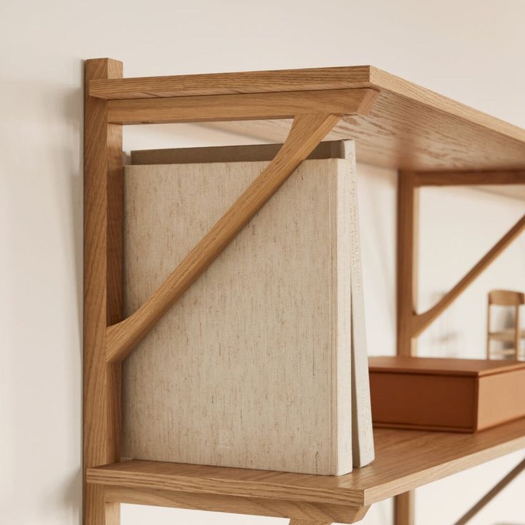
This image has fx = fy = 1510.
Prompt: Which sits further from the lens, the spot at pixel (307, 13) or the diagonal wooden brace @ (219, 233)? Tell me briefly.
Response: It's the spot at pixel (307, 13).

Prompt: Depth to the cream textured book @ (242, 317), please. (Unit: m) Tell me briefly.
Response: 1.49m, roughly.

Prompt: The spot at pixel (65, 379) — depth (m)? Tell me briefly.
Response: It's about 1.51m away.

